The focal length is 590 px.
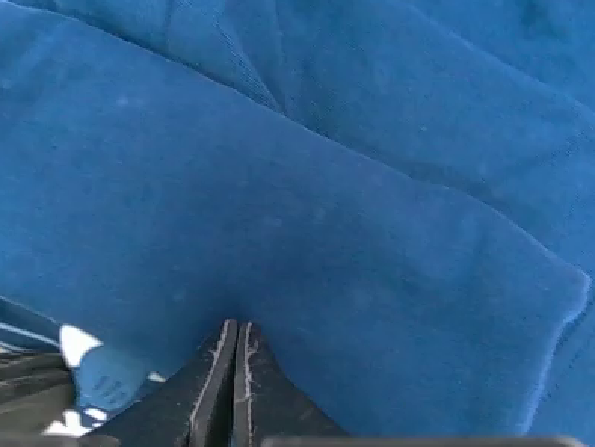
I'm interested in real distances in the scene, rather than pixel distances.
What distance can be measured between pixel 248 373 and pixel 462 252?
6.8cm

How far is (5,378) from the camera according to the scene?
14.4cm

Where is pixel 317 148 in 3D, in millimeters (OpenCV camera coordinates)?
(5, -19, 153)

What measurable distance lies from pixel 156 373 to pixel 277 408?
75 mm

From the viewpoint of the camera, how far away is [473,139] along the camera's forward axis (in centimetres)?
17.6

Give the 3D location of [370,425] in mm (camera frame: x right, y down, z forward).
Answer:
(18, 49, 141)

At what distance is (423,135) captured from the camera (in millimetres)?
177

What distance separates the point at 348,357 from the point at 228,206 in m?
0.047

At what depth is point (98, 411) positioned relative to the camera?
156 millimetres

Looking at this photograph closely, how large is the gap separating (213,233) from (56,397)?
0.063 m

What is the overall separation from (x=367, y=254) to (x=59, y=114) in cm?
8.5

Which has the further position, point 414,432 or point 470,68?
point 470,68

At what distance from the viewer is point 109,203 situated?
0.482ft

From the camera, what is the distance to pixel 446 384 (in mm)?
142

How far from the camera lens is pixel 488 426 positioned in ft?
0.462

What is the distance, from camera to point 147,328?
0.147 m

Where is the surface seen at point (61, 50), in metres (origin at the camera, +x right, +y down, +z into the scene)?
(-0.060, -0.044, 0.150)

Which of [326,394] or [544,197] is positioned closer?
[326,394]

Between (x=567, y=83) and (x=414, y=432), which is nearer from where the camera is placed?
(x=414, y=432)

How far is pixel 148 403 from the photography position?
90 mm
